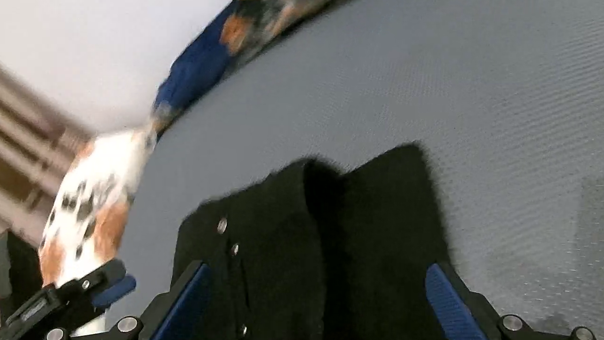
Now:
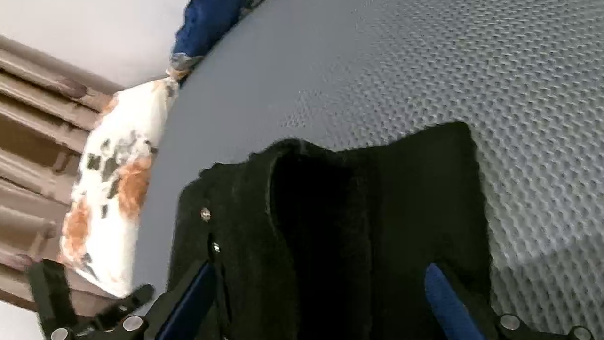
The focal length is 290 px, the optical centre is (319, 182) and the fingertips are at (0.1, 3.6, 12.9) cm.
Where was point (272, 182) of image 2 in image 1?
[303, 183]
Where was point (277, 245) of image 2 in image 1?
[307, 237]
